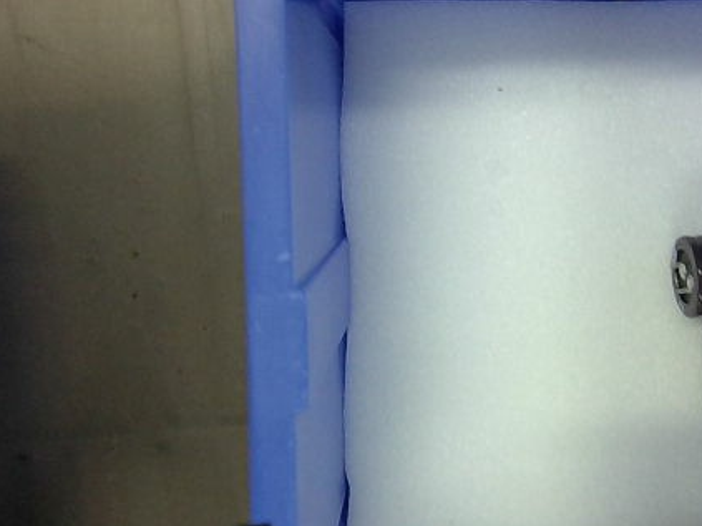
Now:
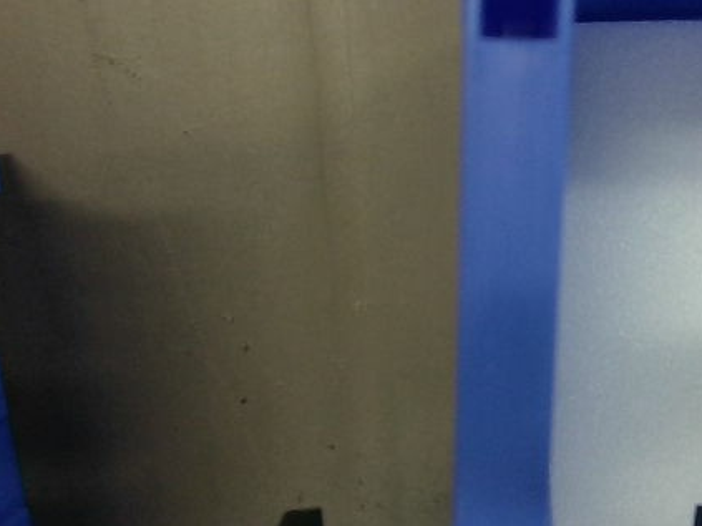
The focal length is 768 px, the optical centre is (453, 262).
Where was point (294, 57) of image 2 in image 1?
[166, 34]
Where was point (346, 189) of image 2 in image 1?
[208, 130]
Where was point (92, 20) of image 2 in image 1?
[12, 9]
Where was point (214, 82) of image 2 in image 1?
[107, 53]
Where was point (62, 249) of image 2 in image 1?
out of view
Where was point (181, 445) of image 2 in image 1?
[85, 334]
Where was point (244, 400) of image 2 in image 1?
[135, 295]
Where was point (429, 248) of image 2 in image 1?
hidden
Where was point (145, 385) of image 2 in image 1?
[55, 288]
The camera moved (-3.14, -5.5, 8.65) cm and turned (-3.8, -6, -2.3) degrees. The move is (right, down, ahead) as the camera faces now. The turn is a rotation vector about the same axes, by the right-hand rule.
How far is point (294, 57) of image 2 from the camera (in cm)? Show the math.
Match in image 1: (166, 34)
Lens distortion: small
Without the rotation = (166, 34) rotated by (3.8, 6, 2.3) degrees = (259, -24)
Shift in y = -24 - 57 = -81 px
Pixels from centre = -24 - 262 = -286 px
Depth = (focal length × move down - pixels from centre × move ahead) / shift = (768 × (-5.5) - (-286) × 8.65) / (-81) = (-4224 - (-2473.9)) / (-81) = -1750.1 / (-81) = 21.6 cm
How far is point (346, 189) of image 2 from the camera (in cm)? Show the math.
Match in image 1: (208, 130)
Lens distortion: small
Without the rotation = (208, 130) rotated by (3.8, 6, 2.3) degrees = (298, 73)
Shift in y = 73 - 189 = -116 px
Pixels from centre = 73 - 262 = -189 px
Depth = (focal length × move down - pixels from centre × move ahead) / shift = (768 × (-5.5) - (-189) × 8.65) / (-116) = (-4224 - (-1634.85)) / (-116) = -2589.15 / (-116) = 22.3 cm
